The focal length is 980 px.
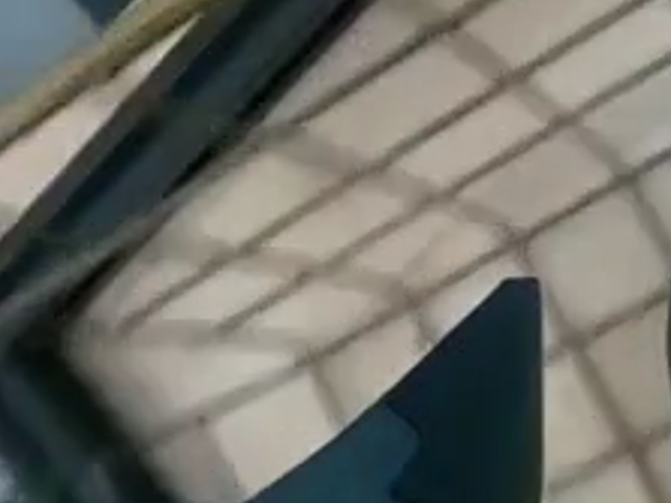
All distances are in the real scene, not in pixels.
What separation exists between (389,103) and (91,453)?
0.111m

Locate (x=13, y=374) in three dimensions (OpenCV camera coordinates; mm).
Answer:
(-76, 29, 257)

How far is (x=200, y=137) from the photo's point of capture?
0.237 meters

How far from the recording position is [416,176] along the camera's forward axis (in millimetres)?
225

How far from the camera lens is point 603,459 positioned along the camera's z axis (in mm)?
212

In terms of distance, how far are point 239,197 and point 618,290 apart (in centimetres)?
9.4

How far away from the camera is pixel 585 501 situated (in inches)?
8.44

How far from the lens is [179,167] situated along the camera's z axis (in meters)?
0.240

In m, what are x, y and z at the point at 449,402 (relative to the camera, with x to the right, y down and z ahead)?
(0.009, 0.011, 0.074)

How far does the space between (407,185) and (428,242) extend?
0.55 inches

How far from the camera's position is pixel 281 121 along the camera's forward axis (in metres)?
0.236

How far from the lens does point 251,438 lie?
24.8 centimetres

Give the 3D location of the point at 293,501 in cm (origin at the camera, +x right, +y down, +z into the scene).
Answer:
(-0.2, 1.5, 6.3)

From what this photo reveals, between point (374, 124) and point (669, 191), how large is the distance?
0.070 metres

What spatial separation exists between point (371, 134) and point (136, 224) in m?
0.062

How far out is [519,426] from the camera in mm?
75

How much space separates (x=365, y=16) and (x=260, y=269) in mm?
66

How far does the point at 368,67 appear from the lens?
0.734 ft
